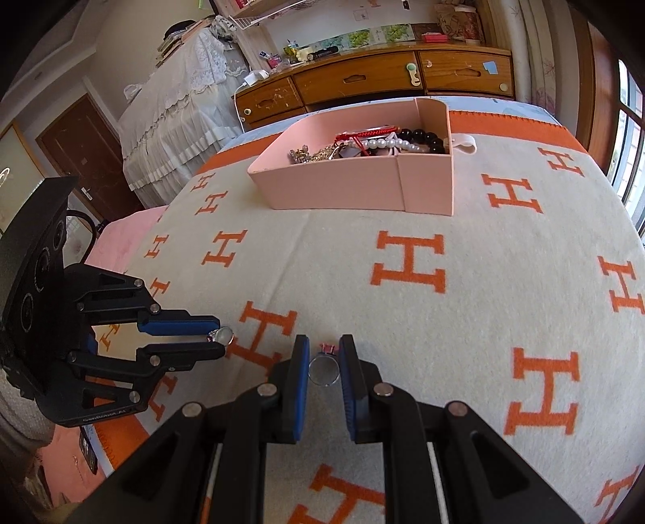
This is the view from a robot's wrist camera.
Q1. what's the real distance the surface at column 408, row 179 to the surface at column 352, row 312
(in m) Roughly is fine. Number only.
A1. 0.09

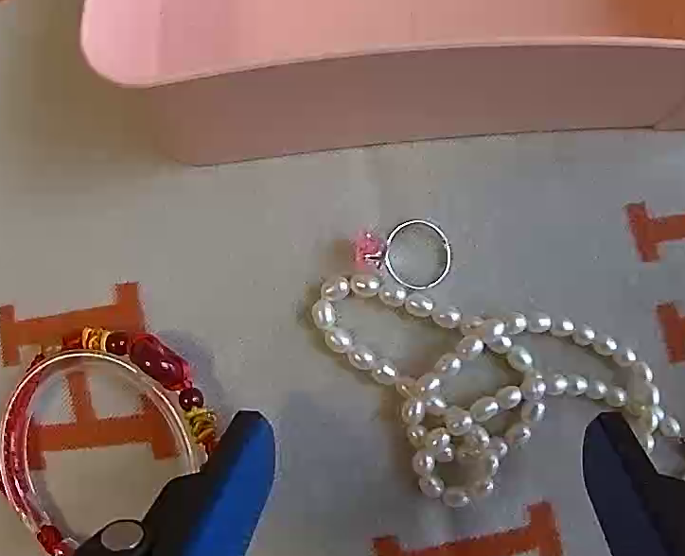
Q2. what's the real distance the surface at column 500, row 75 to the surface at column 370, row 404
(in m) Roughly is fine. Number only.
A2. 0.08

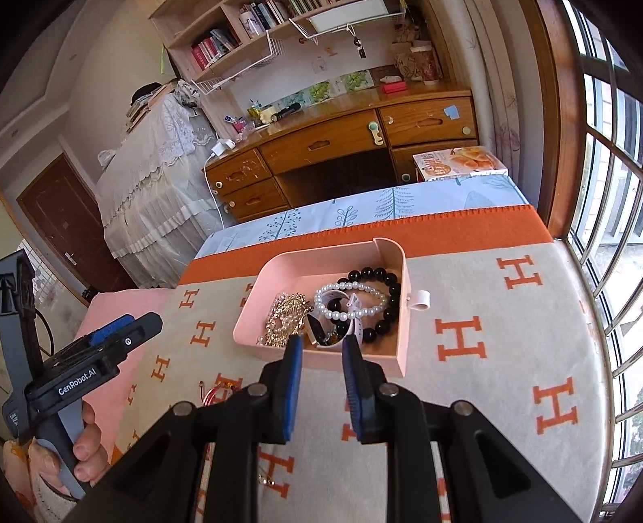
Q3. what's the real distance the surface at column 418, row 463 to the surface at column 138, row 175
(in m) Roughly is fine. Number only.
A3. 1.73

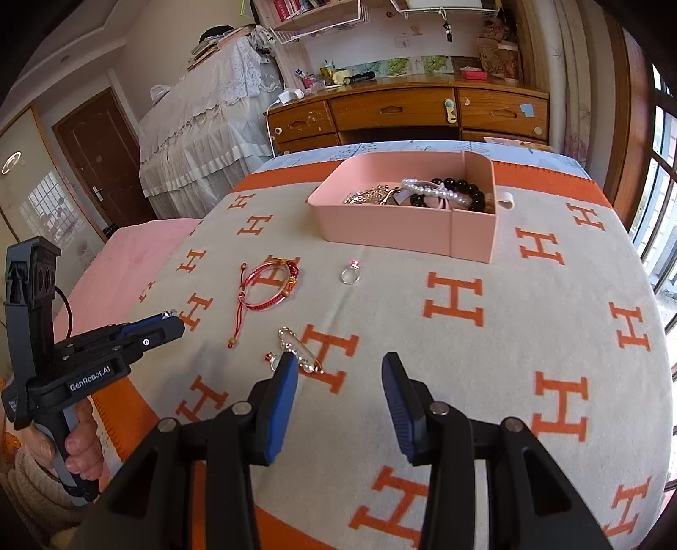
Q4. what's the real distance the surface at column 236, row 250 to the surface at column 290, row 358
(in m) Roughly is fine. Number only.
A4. 0.25

